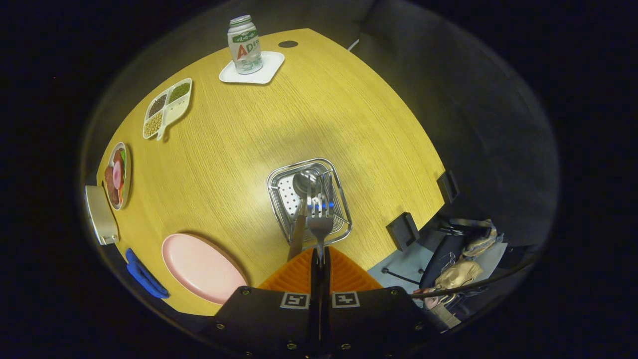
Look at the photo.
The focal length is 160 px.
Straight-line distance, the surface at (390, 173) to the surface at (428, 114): 0.20m.
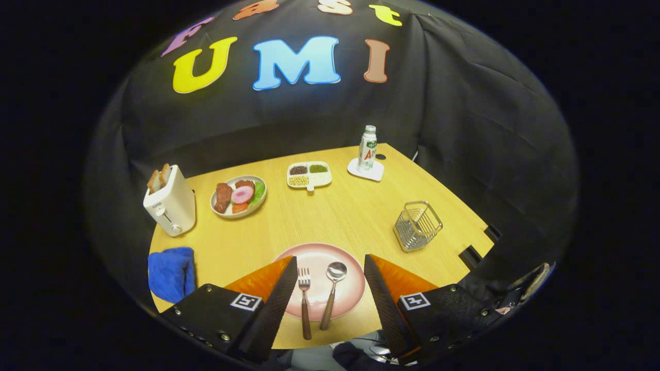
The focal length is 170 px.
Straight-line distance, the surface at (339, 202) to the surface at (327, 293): 0.29m.
